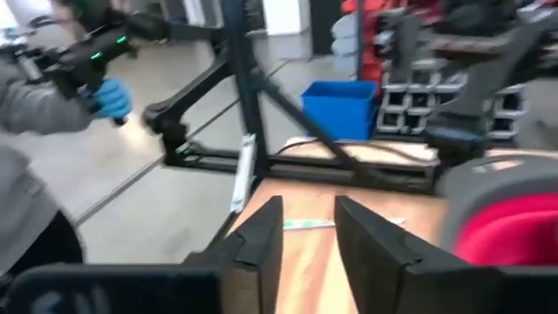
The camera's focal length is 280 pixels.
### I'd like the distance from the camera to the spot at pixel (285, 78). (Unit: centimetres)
around 399.2 cm

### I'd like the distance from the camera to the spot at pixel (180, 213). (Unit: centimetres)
around 190.9 cm

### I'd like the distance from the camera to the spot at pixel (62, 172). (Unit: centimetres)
around 265.4 cm

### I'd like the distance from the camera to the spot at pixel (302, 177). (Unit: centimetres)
around 58.4 cm

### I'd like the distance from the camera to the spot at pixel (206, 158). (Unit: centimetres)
around 70.4 cm

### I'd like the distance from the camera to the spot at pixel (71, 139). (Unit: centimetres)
around 332.7 cm

